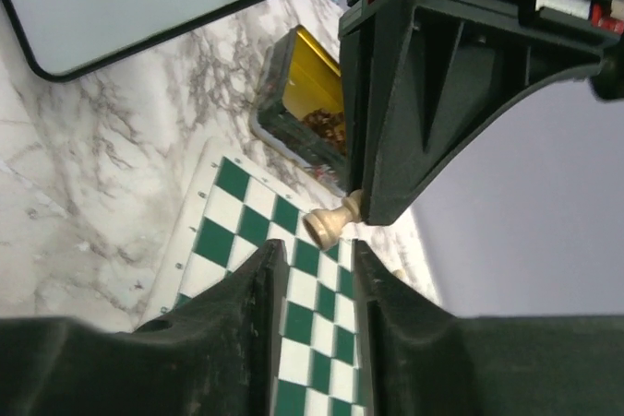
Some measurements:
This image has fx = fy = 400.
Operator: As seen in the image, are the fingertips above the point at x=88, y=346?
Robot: Yes.
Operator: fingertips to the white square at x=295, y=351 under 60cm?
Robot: yes
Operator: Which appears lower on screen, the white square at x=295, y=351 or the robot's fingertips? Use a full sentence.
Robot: The white square at x=295, y=351 is lower in the picture.
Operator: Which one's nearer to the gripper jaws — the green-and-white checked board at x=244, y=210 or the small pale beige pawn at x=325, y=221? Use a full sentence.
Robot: Relative to the fingertips, the closer of the green-and-white checked board and the small pale beige pawn at x=325, y=221 is the small pale beige pawn.
